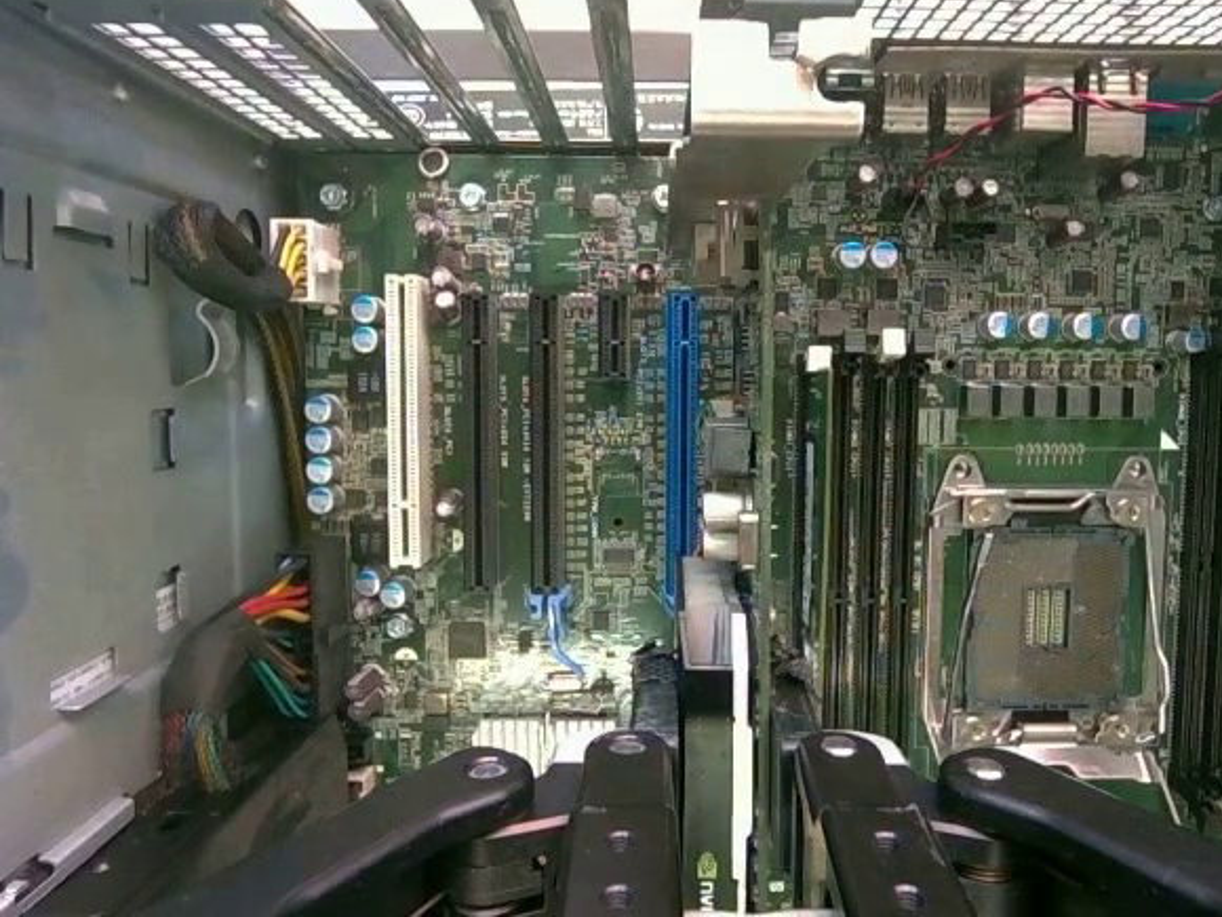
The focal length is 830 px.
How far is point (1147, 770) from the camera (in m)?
0.26
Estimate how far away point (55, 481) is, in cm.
16.0
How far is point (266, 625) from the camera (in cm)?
21.9
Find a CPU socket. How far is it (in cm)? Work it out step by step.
Location: (1046, 665)
Endpoints: (923, 615), (1157, 615)
Size in the image = 1157 − 923 = 234 px
Actual size ≈ 7.5 cm
Depth = focal length × actual size / size in the image = 830 × 7.5 / 234 = 26.6 cm
